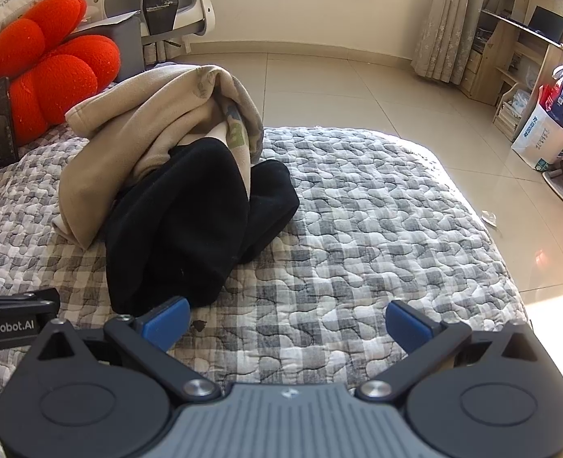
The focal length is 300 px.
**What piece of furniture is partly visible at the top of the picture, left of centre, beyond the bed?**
An office chair

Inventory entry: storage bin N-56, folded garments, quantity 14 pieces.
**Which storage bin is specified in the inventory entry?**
The specified storage bin is N-56.

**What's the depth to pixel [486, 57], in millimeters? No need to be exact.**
1509 millimetres

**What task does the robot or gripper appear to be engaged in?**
Handling or tidying clothes on a bed

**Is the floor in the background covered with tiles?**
Yes, the floor in the background is tiled.

